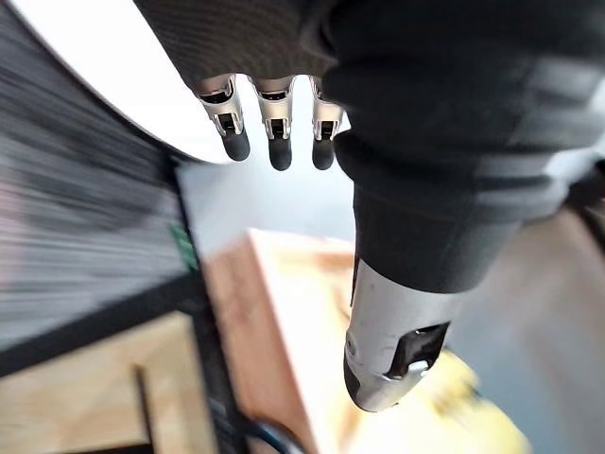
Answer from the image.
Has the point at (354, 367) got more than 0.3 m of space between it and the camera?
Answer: no
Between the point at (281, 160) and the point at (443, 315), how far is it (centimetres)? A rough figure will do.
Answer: 14 cm
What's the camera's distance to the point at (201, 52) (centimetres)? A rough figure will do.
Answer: 8 cm
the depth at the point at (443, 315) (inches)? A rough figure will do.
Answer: 4 in
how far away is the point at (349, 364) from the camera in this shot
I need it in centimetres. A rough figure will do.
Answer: 12 cm
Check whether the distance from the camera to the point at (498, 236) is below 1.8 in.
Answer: no
